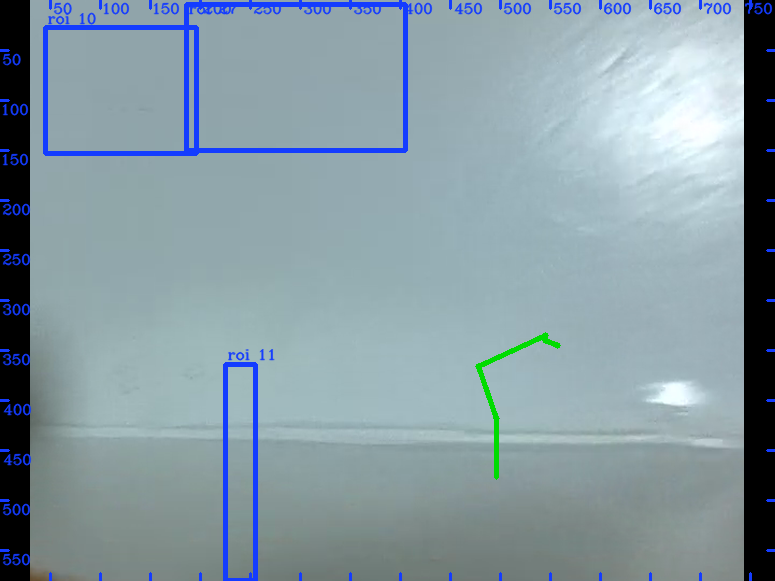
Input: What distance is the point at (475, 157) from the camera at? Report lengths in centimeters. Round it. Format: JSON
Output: {"answer_cm": 15}
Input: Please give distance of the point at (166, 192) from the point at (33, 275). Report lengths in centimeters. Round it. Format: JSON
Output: {"answer_cm": 4}
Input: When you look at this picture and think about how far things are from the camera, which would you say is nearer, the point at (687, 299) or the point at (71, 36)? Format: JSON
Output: {"answer": "point at (687, 299)"}
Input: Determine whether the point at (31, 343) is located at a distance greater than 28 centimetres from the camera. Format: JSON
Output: {"answer": false}
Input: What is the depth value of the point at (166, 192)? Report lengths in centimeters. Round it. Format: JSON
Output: {"answer_cm": 17}
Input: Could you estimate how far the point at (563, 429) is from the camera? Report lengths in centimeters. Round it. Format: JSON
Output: {"answer_cm": 14}
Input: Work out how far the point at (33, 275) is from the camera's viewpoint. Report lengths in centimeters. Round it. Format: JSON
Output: {"answer_cm": 18}
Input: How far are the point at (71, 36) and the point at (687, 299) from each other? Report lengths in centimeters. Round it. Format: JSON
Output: {"answer_cm": 16}
